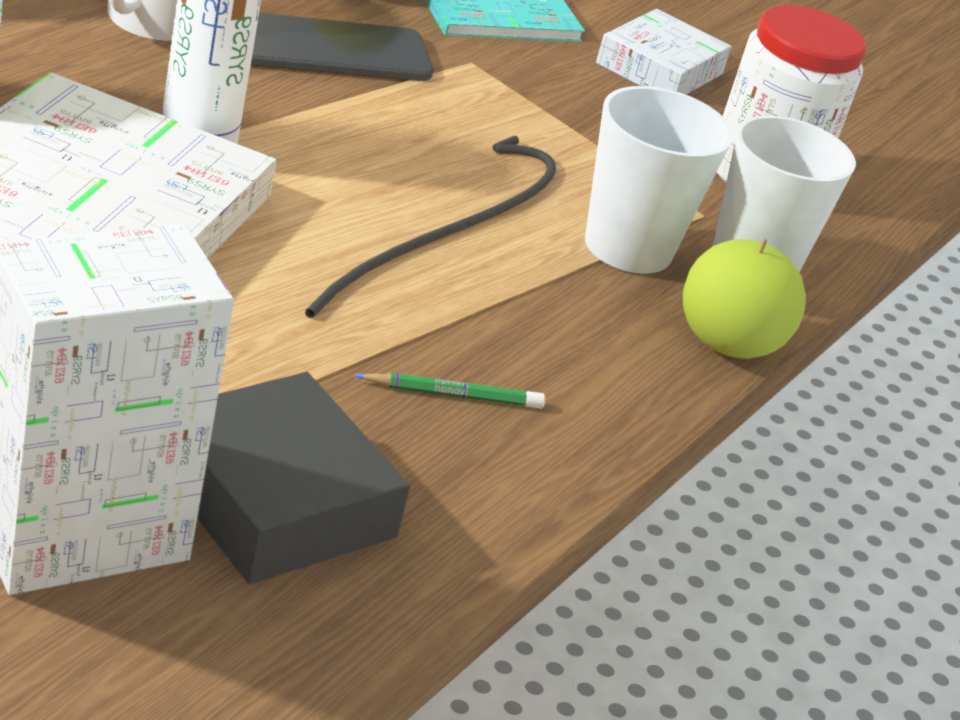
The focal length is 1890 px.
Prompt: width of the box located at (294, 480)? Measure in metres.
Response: Close to 0.10 meters.

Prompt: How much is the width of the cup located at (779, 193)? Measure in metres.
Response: I'd say 0.07 meters.

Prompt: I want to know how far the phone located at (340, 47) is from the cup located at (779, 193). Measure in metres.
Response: About 0.39 meters, straight-line.

